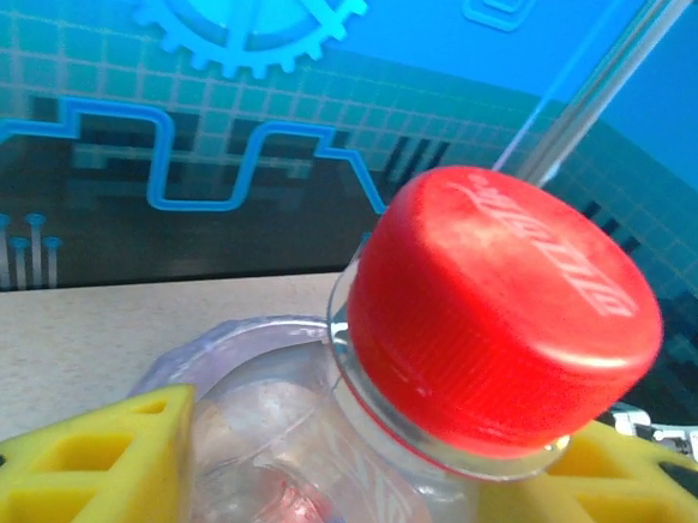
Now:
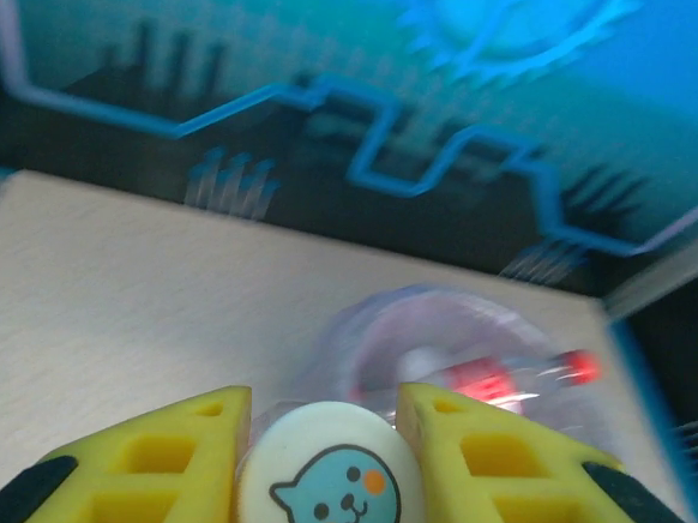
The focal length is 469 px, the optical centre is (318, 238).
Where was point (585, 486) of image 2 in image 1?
on the gripper
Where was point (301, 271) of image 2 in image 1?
[122, 330]
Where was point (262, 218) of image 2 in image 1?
[56, 283]
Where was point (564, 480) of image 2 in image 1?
on the gripper
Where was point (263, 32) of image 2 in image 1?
out of view
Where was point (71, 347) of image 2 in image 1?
out of view
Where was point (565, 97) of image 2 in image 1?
[348, 77]
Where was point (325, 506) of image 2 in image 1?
moved
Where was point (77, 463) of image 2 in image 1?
on the gripper
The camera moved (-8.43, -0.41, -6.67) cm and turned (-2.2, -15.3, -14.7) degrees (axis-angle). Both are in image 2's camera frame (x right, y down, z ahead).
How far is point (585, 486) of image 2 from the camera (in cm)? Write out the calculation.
Same point in image 1: it moves with the camera, so can't triangulate
Depth ≈ 5.6 cm
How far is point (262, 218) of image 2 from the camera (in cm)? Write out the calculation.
Same point in image 1: (56, 283)
Lens distortion: small
Corrected for the turn = (56, 283) rotated by (2.2, 15.3, 14.7) degrees = (201, 215)
Disparity in x = 201 − 262 = -61 px
Pixels from centre = 201 − 318 = -117 px
Depth = (focal length × move right − pixels from centre × move ahead) / disparity = (469 × (-8.43) − (-117) × (-6.67)) / (-61) = (-3953.67 − 780.39) / (-61) = -4734.06 / (-61) = 77.6 cm
